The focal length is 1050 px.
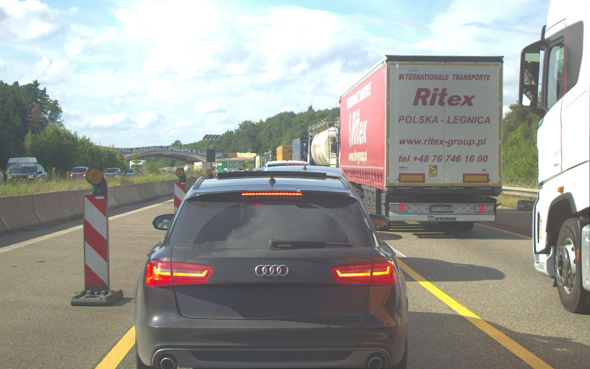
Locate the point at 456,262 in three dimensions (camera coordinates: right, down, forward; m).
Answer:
(2.69, 1.33, 17.31)

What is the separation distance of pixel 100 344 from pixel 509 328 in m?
3.90

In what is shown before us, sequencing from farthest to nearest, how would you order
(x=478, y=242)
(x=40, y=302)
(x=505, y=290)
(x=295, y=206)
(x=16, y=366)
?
(x=478, y=242)
(x=505, y=290)
(x=40, y=302)
(x=16, y=366)
(x=295, y=206)

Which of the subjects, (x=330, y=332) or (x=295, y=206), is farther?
(x=295, y=206)

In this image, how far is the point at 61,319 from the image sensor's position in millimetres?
10573

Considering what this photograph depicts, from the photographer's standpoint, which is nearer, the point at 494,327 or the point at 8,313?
the point at 494,327

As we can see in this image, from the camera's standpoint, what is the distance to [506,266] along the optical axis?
1664 cm

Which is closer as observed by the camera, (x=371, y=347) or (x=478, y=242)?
(x=371, y=347)

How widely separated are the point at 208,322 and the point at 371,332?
3.26ft

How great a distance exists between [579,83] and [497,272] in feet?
17.3

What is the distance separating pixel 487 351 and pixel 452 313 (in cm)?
239

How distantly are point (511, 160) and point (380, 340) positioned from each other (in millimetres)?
16867

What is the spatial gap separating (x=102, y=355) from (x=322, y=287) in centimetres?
280

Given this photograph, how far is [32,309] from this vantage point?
1125 centimetres

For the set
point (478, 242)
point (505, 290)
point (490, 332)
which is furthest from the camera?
point (478, 242)

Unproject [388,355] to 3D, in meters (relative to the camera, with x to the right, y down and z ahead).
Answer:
(0.58, 1.06, 6.43)

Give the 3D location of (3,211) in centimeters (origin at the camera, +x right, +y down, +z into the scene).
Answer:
(-652, 69, 2372)

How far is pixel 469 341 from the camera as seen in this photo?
9.27 metres

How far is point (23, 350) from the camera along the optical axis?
881 cm

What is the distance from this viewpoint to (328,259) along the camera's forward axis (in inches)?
257

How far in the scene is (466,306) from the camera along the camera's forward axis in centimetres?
1160

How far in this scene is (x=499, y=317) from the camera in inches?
426

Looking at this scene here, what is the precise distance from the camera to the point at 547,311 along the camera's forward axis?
37.5 ft
